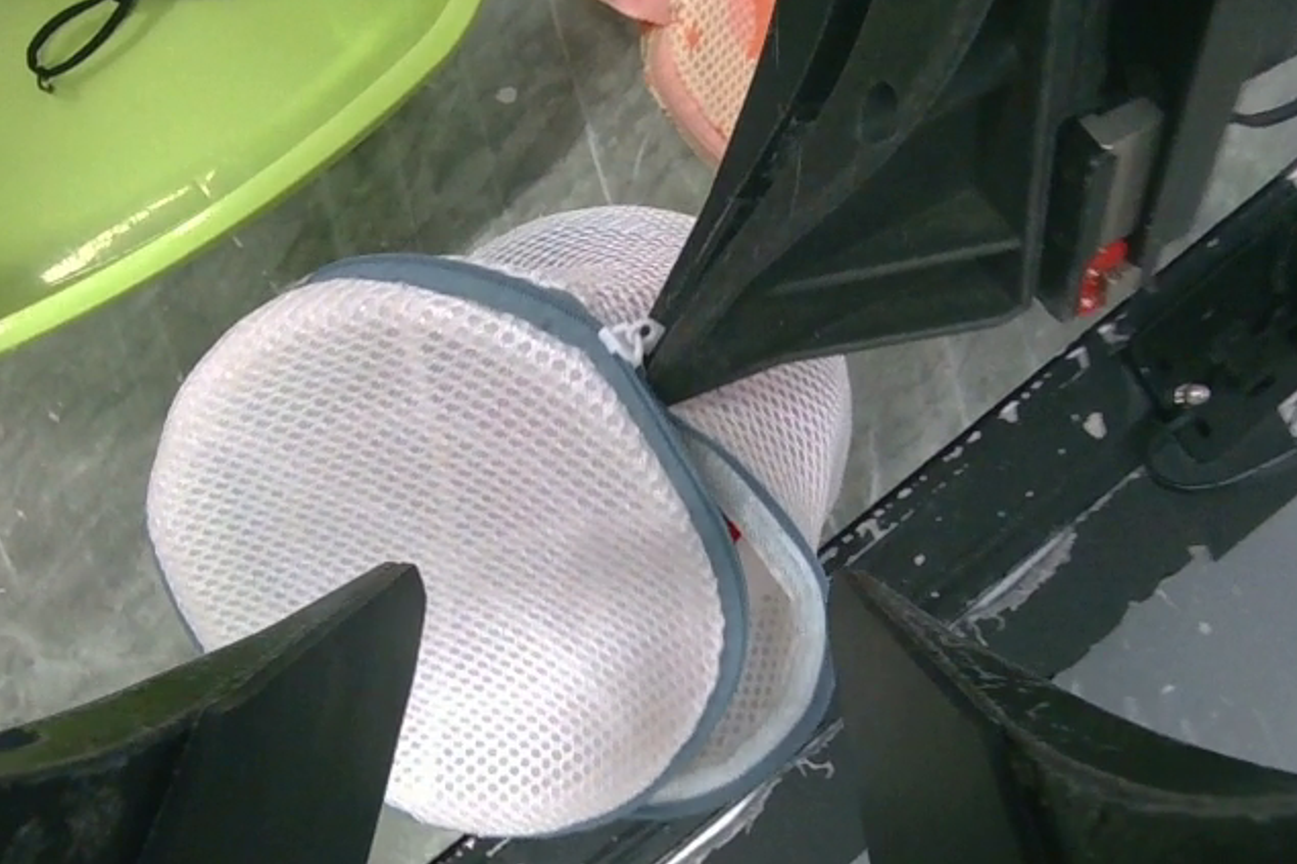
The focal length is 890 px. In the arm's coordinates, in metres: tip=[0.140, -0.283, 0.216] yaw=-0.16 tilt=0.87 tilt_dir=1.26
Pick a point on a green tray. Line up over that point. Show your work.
Green tray: pixel (3, 197)
Spot straight below the gripper: (595, 549)
Error right in the picture ≈ -0.200 m
Error up in the picture ≈ 0.111 m
Picture right, in the arm's axes = (cos(yaw), sin(yaw)) = (cos(-0.16), sin(-0.16)) = (0.987, -0.159)
Picture up, in the arm's axes = (-sin(yaw), cos(yaw)) = (0.159, 0.987)
Move = error right * picture right + error up * picture up = -0.200 * (0.987, -0.159) + 0.111 * (0.159, 0.987) = (-0.180, 0.141) m
Target = tip + move = (0.140, -0.283) + (-0.180, 0.141) = (-0.040, -0.142) m
Distance to move = sqrt((-0.180)^2 + 0.141^2) = 0.229 m
Lined up to begin with (within 0.02 m)? 0.229 >= 0.02, so no
